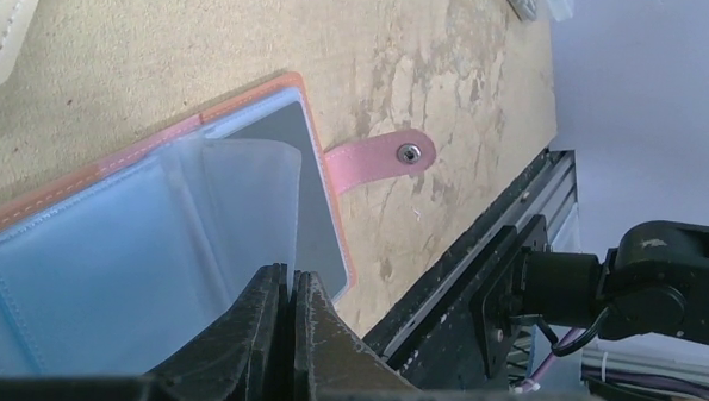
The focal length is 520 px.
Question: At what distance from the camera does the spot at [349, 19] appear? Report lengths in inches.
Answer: 10.0 inches

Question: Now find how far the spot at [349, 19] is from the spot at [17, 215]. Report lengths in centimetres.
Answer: 18.2 centimetres

